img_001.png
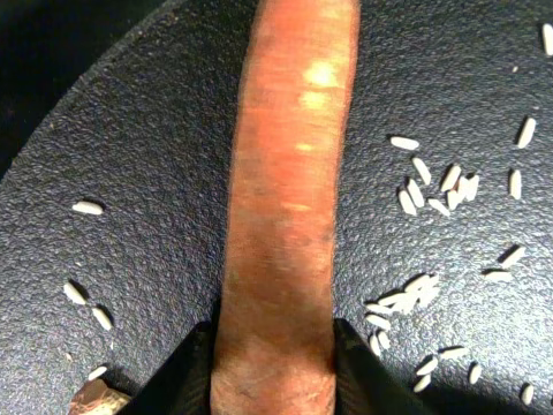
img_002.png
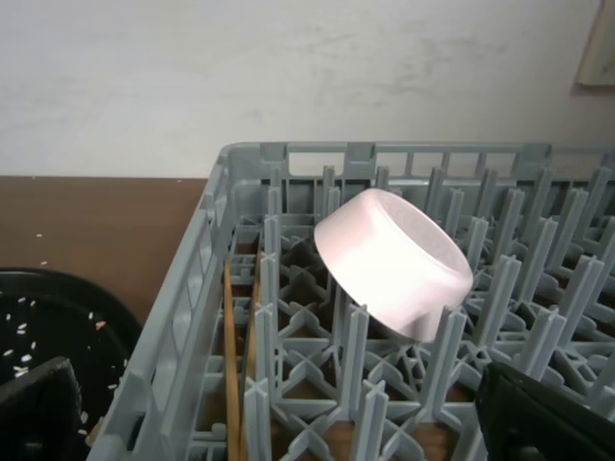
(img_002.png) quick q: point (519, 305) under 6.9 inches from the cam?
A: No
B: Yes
A: No
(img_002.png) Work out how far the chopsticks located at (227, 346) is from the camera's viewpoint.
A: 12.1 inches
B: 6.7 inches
A: 12.1 inches
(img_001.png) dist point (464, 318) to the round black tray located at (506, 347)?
0.6 inches
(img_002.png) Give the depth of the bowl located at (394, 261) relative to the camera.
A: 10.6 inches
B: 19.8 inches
A: 10.6 inches
